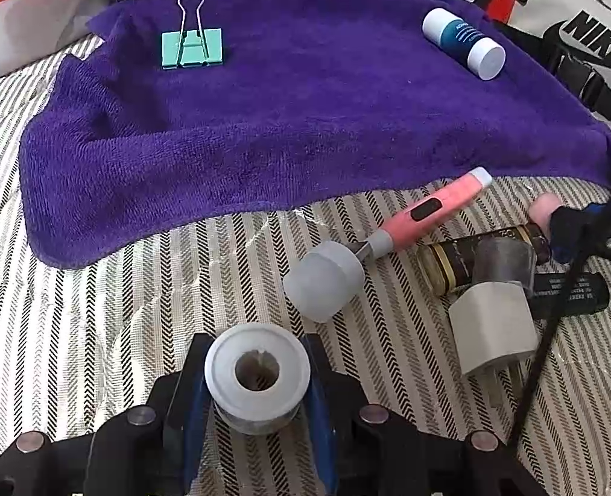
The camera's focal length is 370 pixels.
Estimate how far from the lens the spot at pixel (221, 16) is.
It's roughly 25.1 centimetres from the lens.
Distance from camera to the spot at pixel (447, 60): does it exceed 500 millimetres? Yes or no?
no
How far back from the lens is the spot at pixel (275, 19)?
Somewhere near 26.5 centimetres.
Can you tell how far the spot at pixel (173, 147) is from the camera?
That's 12.8 centimetres.
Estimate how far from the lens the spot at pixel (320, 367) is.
Depth: 9.9 centimetres.
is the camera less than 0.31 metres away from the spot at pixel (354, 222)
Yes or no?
yes
